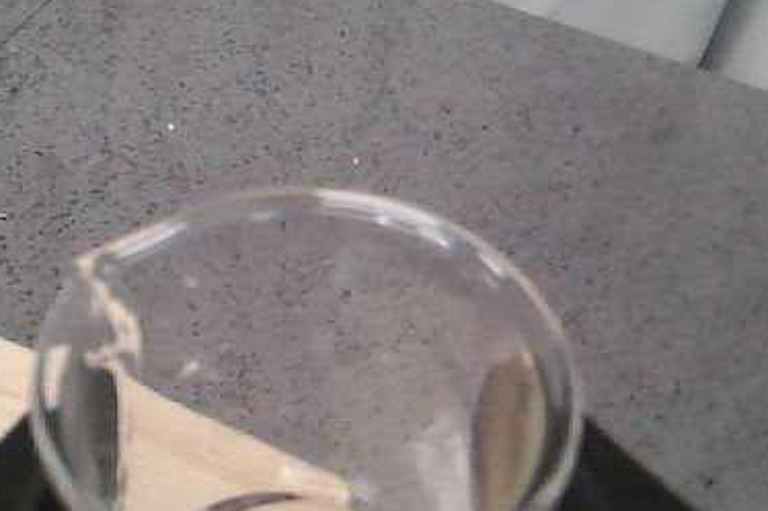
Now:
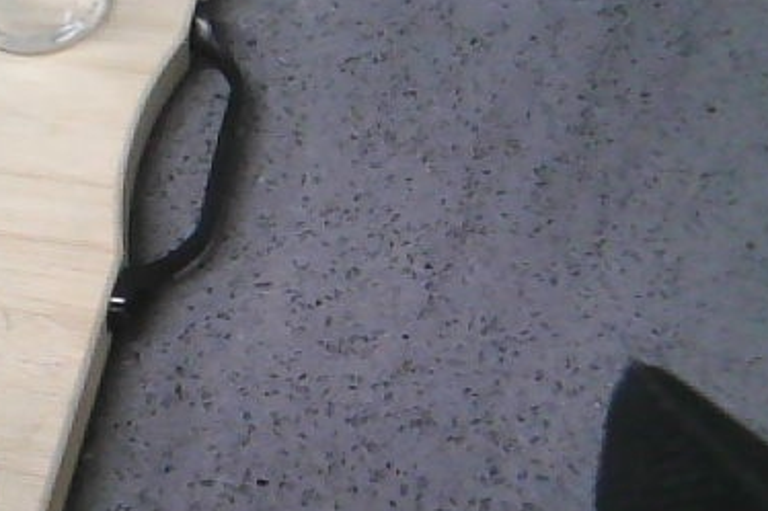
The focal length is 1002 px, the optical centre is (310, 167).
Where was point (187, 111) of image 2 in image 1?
out of view
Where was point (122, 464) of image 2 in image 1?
out of view
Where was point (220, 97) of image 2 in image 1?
out of view
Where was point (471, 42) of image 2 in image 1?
out of view
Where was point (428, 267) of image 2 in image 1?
out of view
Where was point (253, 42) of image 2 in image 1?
out of view
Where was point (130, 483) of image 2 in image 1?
out of view
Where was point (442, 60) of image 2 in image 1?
out of view
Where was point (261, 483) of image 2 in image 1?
out of view
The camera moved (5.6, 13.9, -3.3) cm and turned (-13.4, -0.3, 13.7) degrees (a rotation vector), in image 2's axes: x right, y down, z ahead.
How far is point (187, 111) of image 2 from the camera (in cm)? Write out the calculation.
Same point in image 1: out of view, so can't triangulate
Depth by eye ≈ 31.2 cm
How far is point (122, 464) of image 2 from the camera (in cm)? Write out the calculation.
Same point in image 1: out of view, so can't triangulate
Depth by eye ≈ 24.8 cm
